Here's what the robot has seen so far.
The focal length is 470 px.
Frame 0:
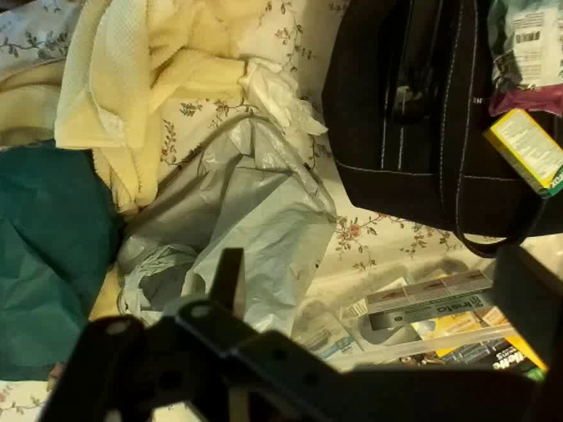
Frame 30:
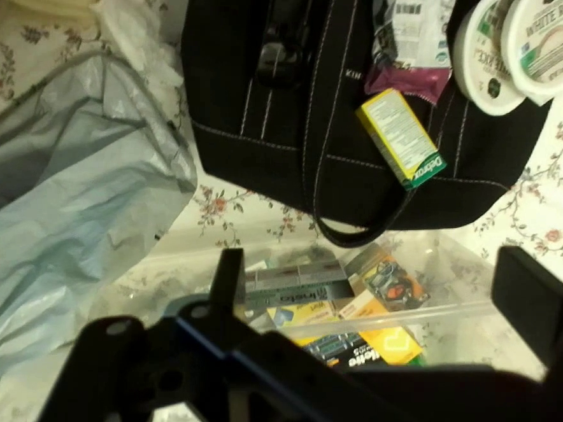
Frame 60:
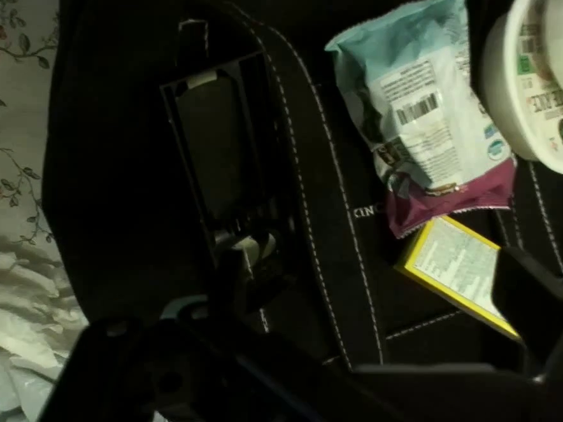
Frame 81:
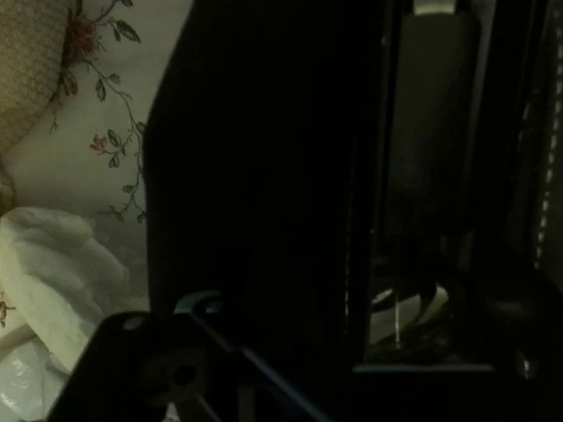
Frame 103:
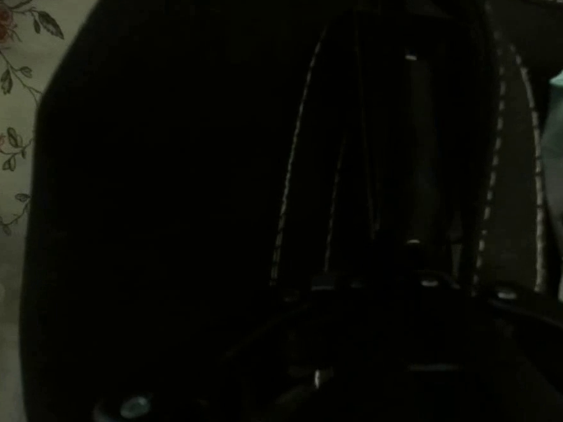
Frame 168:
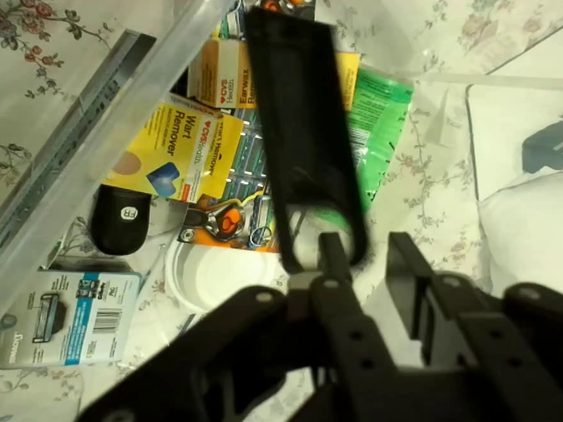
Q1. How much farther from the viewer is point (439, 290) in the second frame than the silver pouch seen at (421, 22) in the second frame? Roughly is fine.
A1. Approximately 23 centimetres.

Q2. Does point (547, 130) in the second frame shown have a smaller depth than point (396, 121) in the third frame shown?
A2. No.

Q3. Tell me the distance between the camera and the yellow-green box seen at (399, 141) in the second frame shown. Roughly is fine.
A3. Approximately 49 centimetres.

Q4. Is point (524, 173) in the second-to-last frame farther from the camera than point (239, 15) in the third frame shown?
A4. No.

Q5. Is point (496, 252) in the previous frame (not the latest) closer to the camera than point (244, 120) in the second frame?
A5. Yes.

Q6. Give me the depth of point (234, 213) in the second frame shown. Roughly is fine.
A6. Approximately 63 centimetres.

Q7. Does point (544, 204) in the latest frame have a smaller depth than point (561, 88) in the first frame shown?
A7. No.

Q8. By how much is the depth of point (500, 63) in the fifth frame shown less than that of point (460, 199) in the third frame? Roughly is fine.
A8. 15 centimetres.

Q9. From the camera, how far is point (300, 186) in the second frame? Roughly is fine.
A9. Approximately 52 centimetres.

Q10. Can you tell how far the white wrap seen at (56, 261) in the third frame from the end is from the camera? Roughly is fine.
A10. Approximately 22 centimetres.

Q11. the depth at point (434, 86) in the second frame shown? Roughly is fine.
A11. Approximately 49 centimetres.

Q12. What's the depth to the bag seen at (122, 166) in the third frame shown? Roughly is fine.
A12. Approximately 24 centimetres.

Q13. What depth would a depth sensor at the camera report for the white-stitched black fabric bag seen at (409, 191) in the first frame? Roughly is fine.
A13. Approximately 56 centimetres.

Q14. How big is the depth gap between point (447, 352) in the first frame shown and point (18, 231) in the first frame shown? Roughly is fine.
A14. Approximately 24 centimetres.

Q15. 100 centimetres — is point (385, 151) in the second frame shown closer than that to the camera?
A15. Yes.

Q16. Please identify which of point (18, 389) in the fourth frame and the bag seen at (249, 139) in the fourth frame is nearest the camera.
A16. The bag seen at (249, 139) in the fourth frame.

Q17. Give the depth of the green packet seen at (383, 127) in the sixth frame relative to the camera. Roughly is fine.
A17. Approximately 48 centimetres.

